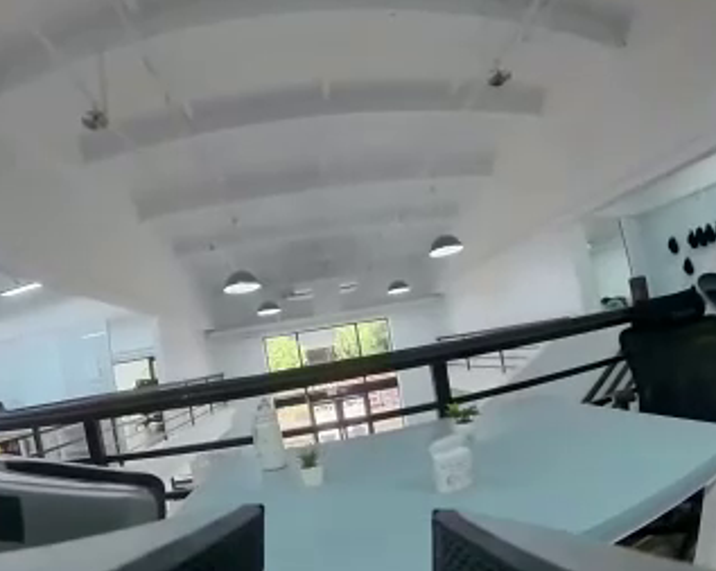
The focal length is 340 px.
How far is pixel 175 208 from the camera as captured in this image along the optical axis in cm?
464.2

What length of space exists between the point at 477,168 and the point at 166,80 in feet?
14.477

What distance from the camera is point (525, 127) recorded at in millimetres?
4464

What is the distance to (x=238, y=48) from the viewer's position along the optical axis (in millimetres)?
2693

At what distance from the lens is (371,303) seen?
7551 mm

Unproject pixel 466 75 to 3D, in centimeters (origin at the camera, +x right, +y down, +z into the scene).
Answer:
(120.3, -236.4, 355.7)

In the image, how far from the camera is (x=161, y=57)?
8.158 ft

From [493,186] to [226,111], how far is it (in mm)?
4119

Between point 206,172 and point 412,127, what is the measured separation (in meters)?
2.688

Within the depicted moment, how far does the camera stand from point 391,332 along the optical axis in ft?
24.389

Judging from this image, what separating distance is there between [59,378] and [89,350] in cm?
71.3

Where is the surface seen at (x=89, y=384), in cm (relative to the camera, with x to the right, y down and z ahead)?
(-449.9, 152.2, 461.5)

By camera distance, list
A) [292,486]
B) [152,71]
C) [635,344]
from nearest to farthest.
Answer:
[292,486] < [635,344] < [152,71]

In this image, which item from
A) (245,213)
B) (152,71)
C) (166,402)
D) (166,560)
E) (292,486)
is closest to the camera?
(166,560)

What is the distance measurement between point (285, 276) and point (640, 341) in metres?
6.296

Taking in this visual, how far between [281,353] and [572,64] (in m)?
6.672

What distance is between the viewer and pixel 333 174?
16.269 ft

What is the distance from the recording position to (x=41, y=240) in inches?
113.12

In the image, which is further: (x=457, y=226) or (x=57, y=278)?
(x=457, y=226)

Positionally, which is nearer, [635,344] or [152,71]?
[635,344]

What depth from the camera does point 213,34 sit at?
2.453 m

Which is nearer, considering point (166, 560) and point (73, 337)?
point (166, 560)

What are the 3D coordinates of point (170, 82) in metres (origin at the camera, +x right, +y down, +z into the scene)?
(-1.706, -1.966, 2.803)
